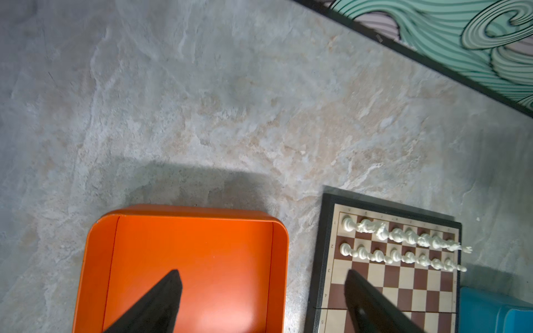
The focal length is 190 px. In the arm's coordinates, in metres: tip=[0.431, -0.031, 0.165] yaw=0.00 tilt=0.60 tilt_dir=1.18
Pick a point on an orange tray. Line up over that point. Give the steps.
Orange tray: pixel (226, 247)
Where the gripper would land: (230, 224)
Gap right in the picture: about -0.005 m
Gap up in the picture: about -0.028 m
Picture right, in the arm's axes = (cos(yaw), sin(yaw)) = (cos(0.00), sin(0.00)) = (1.000, 0.000)
Picture up, in the arm's axes = (-sin(yaw), cos(yaw)) = (0.000, 1.000)
Move = gap right * picture right + gap up * picture up = -0.005 * (1.000, 0.000) + (-0.028) * (0.000, 1.000) = (-0.005, -0.028) m
Target = tip + move = (0.431, -0.031) + (-0.005, -0.028) = (0.426, -0.059) m
Length of the move = sqrt((-0.005)^2 + (-0.028)^2) = 0.028 m
Lined up already (within 0.02 m)? 0.028 >= 0.02, so no
